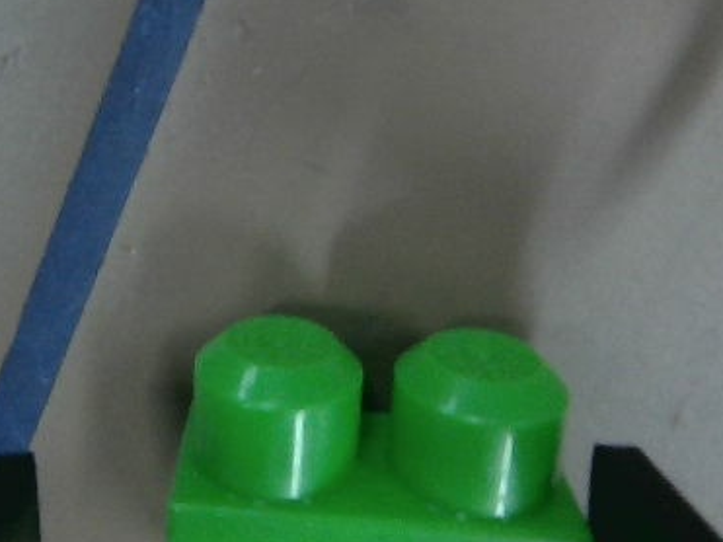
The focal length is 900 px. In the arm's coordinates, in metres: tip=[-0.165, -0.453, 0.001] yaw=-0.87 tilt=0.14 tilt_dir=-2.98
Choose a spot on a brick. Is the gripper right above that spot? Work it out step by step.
Brick: at (379, 478)
Where the gripper would land: (310, 476)
Gap right in the image ~ 0.011 m
Gap up in the image ~ 0.010 m
Image right, in the arm's axes = (cos(yaw), sin(yaw)) = (cos(-0.87), sin(-0.87)) = (0.645, -0.764)
Image up, in the arm's axes = (-sin(yaw), cos(yaw)) = (0.764, 0.645)
Move = gap right * image right + gap up * image up = 0.011 * (0.645, -0.764) + 0.010 * (0.764, 0.645) = (0.015, -0.002) m
Goal = tip + move = (-0.165, -0.453) + (0.015, -0.002) = (-0.150, -0.455) m
Distance to move = sqrt(0.015**2 + (-0.002)**2) = 0.015 m
Lined up (within 0.02 m)? 0.015 < 0.02, so yes
